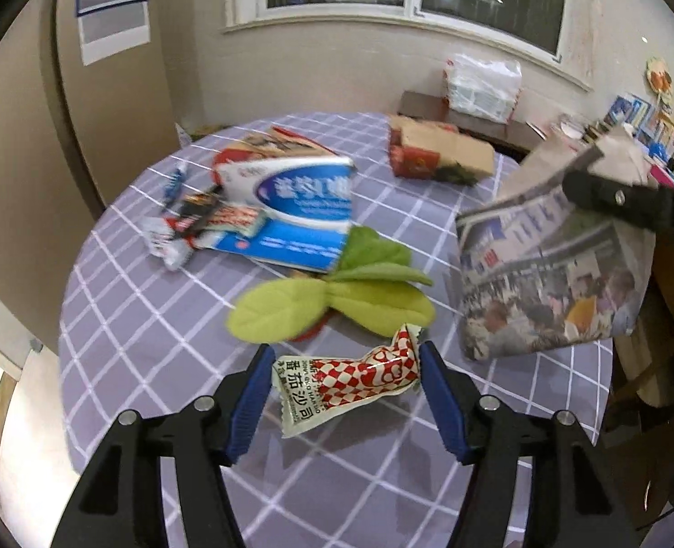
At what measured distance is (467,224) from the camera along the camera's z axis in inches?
6.52

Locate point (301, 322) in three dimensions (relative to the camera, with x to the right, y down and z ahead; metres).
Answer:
(-0.019, 0.025, 0.143)

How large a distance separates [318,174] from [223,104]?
1.339m

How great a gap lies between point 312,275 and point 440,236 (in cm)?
11.3

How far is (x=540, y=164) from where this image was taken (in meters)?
0.128

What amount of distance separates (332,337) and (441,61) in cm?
112.6

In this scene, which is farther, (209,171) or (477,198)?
(209,171)

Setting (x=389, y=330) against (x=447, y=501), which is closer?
(x=447, y=501)

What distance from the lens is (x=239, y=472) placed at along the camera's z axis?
10.3 cm

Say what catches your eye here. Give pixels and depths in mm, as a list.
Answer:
- newspaper bag [547,283]: 114 mm
- red-checked snack wrapper [347,383]: 107 mm

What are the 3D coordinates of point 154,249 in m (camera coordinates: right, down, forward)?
(-0.143, -0.020, 0.185)

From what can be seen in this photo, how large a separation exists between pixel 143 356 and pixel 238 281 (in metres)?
0.083

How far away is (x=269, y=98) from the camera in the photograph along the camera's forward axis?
42.05 inches

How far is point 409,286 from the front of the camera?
0.517ft

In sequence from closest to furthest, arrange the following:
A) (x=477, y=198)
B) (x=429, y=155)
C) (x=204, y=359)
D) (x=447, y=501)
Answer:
(x=447, y=501)
(x=204, y=359)
(x=429, y=155)
(x=477, y=198)

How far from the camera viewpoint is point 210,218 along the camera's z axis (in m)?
0.200

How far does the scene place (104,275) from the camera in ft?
0.591

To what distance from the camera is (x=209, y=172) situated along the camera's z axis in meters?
0.285
